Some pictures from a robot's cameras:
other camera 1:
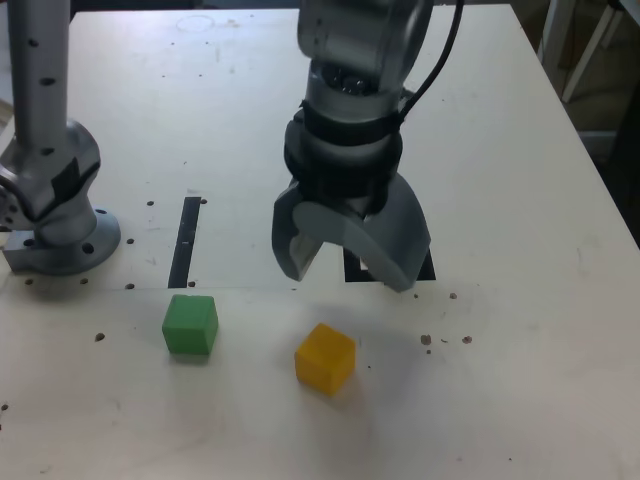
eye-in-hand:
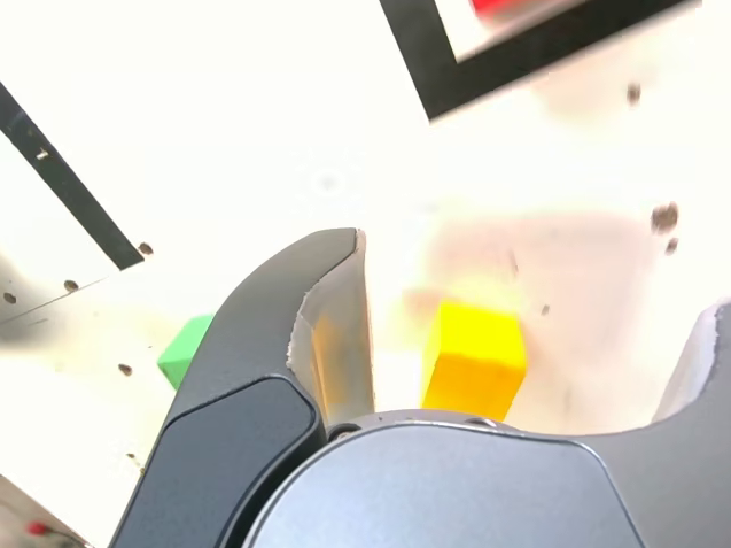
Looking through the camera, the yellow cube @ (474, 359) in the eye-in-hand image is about 0.198 m away.
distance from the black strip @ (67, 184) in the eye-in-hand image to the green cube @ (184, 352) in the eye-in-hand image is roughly 0.105 m
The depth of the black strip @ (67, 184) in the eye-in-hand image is 0.227 m.
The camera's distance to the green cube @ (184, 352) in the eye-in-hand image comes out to 0.229 m.
